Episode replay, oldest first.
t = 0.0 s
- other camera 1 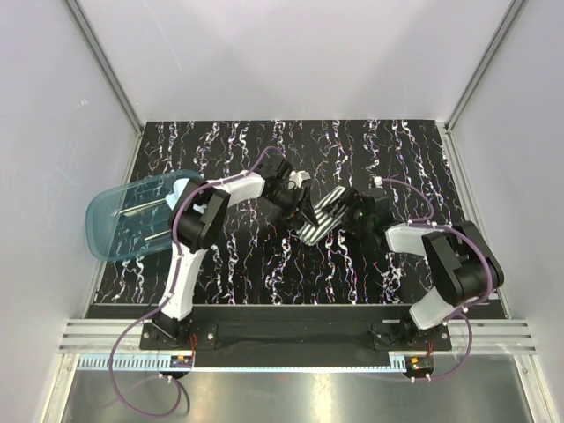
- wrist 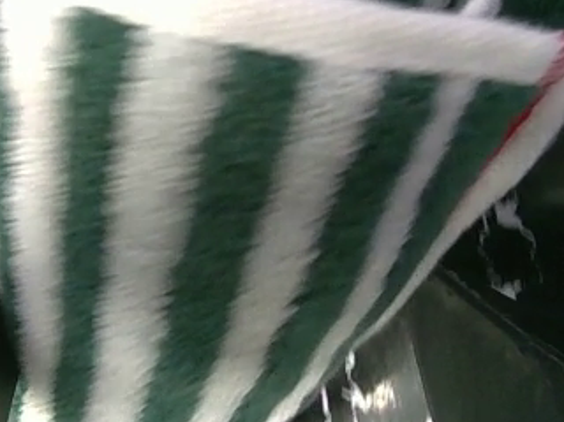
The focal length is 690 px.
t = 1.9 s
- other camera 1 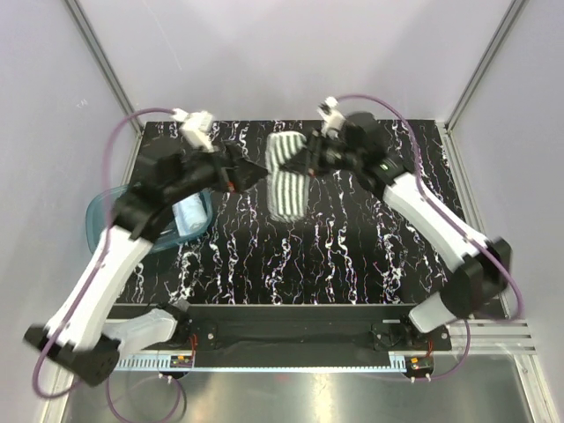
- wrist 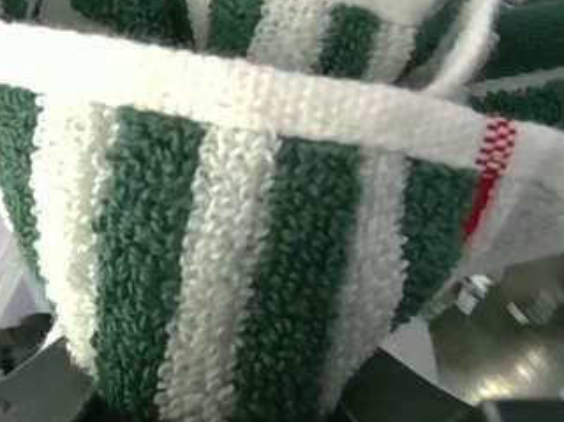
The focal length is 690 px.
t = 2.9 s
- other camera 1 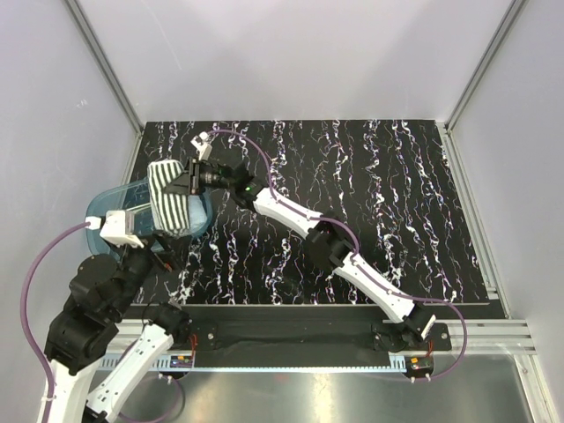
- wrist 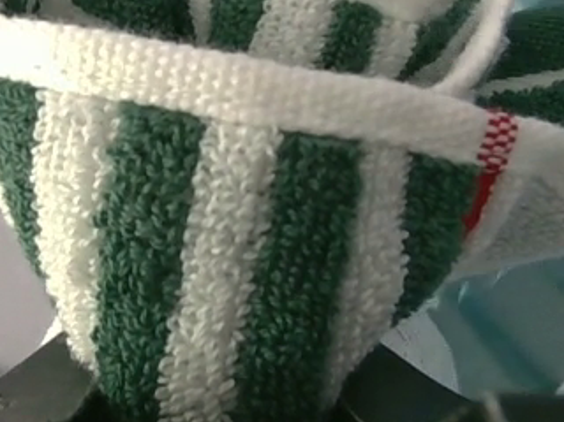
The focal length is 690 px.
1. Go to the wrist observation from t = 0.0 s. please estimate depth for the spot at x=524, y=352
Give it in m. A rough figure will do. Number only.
0.10
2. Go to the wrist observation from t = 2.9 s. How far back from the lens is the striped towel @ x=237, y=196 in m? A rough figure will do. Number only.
0.07
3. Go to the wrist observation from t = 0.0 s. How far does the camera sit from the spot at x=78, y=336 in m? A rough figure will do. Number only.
0.11
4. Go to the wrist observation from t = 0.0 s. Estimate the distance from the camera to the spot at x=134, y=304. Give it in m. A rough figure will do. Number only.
0.10
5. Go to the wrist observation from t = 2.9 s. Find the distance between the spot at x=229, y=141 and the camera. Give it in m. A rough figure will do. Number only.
0.06
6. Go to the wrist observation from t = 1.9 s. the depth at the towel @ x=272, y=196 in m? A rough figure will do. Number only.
0.07
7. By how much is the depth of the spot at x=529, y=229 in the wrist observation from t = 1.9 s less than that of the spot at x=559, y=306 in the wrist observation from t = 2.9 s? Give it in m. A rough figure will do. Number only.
0.20
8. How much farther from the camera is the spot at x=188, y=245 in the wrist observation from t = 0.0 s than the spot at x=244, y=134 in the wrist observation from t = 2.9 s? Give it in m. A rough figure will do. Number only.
0.03
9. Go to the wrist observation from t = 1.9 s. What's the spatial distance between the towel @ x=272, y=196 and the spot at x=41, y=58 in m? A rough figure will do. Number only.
0.03
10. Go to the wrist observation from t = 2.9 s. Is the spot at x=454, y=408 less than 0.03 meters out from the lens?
No.
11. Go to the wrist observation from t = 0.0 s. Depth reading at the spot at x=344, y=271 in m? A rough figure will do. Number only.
0.10
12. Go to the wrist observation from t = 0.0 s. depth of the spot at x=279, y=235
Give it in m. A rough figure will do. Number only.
0.09
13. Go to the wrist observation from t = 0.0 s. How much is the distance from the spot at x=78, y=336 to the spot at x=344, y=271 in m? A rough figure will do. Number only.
0.04
